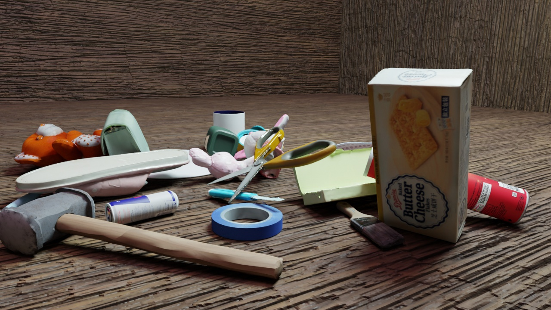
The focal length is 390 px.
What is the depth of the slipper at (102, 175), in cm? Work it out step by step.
Edge pixels: (15, 182), (188, 162)
True size across the view ~ 29.3 cm
Size in the image = sqrt((188 - 15)**2 + (182 - 162)**2) = 174 px
Depth = focal length * true size / size in the image = 390 * 29.3 / 174 = 65.7 cm
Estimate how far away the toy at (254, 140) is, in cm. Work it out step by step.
Edge pixels: (235, 158), (288, 115)
True size across the view ~ 14.0 cm
Size in the image = sqrt((288 - 235)**2 + (158 - 115)**2) = 68 px
Depth = focal length * true size / size in the image = 390 * 14.0 / 68 = 80.3 cm
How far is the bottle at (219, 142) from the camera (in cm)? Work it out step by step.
Edge pixels: (204, 141), (238, 141)
True size across the view ~ 7.7 cm
Size in the image = 238 - 204 = 34 px
Depth = focal length * true size / size in the image = 390 * 7.7 / 34 = 88.3 cm
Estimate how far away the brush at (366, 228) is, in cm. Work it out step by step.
Edge pixels: (336, 203), (398, 245)
True size across the view ~ 10.1 cm
Size in the image = sqrt((398 - 336)**2 + (245 - 203)**2) = 75 px
Depth = focal length * true size / size in the image = 390 * 10.1 / 75 = 52.5 cm
